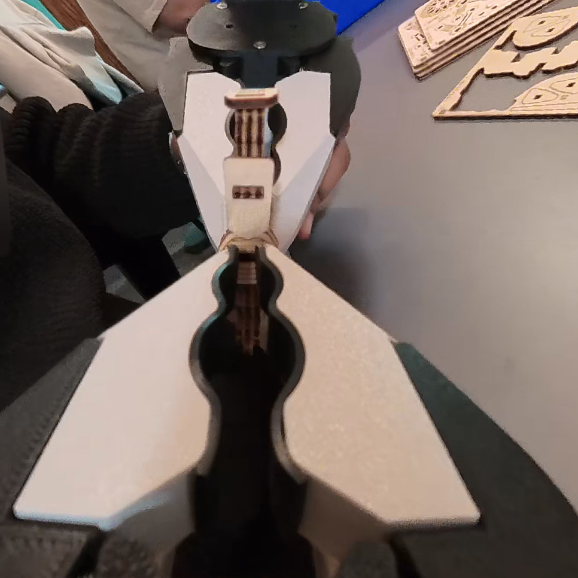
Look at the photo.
is the camera less than 10cm away from the spot at <505, 184> Answer: no
How distant is the spot at <483, 121> from the spot at <493, 519>? Answer: 26.4cm
What distance is the spot at <422, 516> from the camera at? Answer: 6.6cm
What's the depth to the spot at <511, 515>? Answer: 6.7cm
Determine the distance from the spot at <260, 432> to the spot at <505, 184>. Answer: 16.8cm
Find the distance between the spot at <493, 519> and the camera. Answer: 6.7cm
Distance from the spot at <545, 9> to the spot at <511, 515>? Answer: 35.1cm
Give me the range from the camera to the spot at <260, 432>. Answer: 23.1cm
